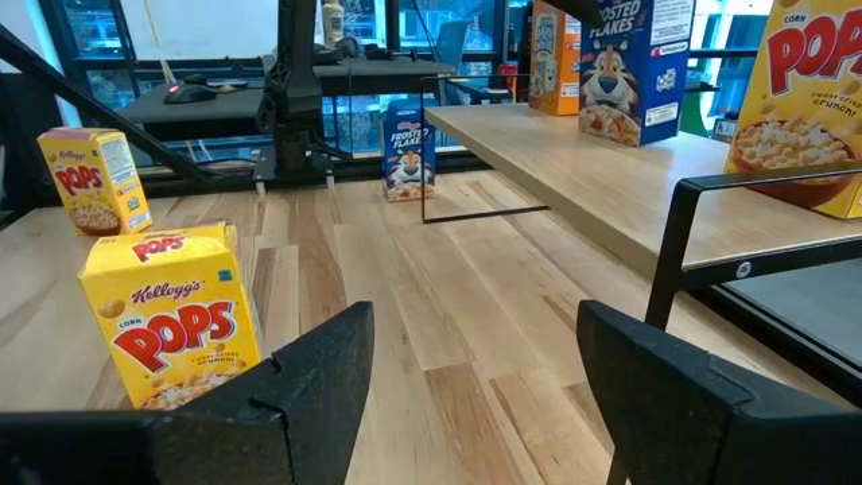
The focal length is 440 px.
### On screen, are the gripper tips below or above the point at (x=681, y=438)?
The gripper tips appear above the point at (x=681, y=438) in the frame.

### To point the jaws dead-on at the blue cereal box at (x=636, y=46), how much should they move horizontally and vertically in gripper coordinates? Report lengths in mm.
Go 134 mm right and 79 mm up.

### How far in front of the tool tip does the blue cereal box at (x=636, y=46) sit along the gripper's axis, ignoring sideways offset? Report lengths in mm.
About 257 mm, forward only.

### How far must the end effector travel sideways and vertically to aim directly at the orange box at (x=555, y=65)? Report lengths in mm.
It needs 107 mm right and 69 mm up.

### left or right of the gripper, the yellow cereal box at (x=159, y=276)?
Left for the yellow cereal box at (x=159, y=276).

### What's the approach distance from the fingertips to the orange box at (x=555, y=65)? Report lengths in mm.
Roughly 387 mm.

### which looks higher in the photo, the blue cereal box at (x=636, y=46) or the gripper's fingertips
The blue cereal box at (x=636, y=46) is higher in the photo.

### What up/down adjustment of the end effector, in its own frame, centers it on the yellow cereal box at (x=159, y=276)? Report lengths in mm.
Shift 42 mm down.

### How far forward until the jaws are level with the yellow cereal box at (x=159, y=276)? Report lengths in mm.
Estimated 112 mm.

